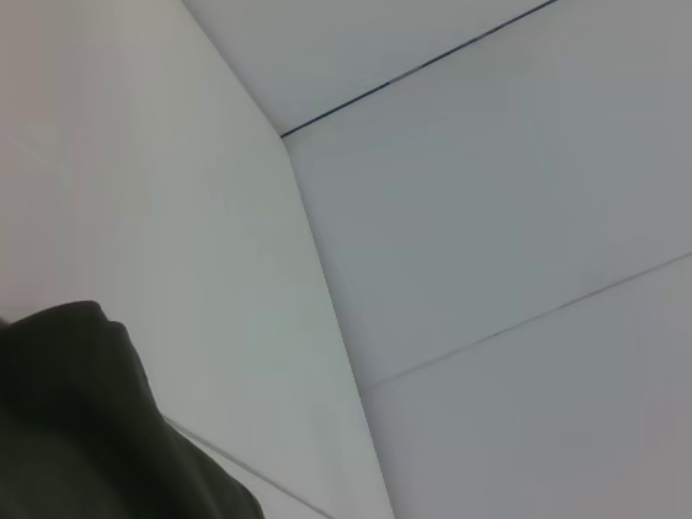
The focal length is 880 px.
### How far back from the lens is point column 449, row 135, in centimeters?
The distance between the lens and point column 449, row 135 is 109.1 cm.

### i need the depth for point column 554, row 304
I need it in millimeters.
The range from the camera to point column 554, row 304 is 950 mm.

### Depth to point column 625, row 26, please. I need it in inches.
From the viewpoint of this photo, point column 625, row 26 is 41.3 in away.

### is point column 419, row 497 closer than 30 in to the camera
No

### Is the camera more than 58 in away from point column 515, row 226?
No

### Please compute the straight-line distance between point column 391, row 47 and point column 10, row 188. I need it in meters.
Taking depth into account, point column 391, row 47 and point column 10, row 188 are 0.720 m apart.

